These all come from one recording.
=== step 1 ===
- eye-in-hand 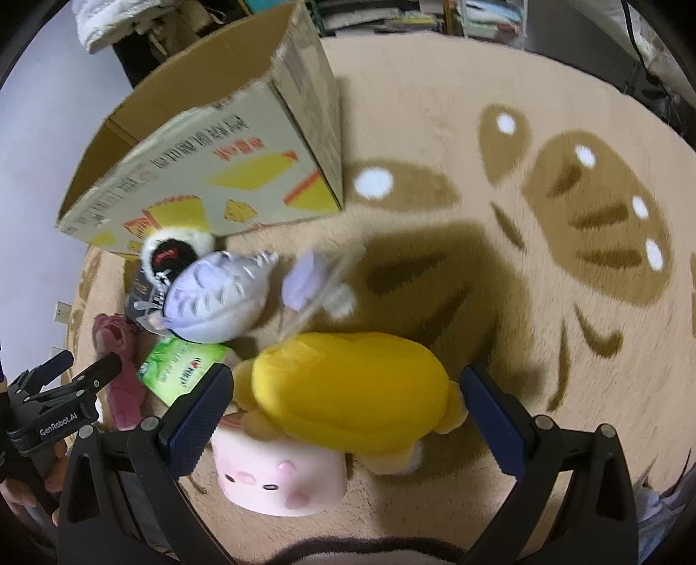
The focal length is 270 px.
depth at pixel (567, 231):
13.3 cm
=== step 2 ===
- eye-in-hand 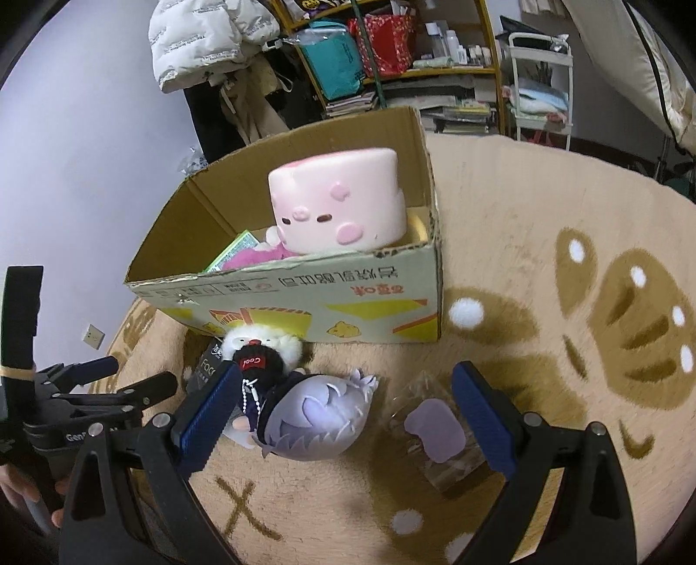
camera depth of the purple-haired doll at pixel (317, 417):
12.6 cm
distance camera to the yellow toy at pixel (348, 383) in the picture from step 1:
9.7 cm
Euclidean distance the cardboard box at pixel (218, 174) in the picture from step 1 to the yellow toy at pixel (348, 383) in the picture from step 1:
12.1 cm
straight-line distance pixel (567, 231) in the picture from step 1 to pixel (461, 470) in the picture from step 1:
16.7 cm
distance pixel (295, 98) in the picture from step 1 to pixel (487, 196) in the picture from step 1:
13.2 cm
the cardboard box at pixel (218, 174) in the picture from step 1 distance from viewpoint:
12.1 cm
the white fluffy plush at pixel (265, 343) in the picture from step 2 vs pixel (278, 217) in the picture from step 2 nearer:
pixel (278, 217) in the picture from step 2
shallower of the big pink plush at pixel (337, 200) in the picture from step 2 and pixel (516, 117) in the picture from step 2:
the big pink plush at pixel (337, 200) in the picture from step 2
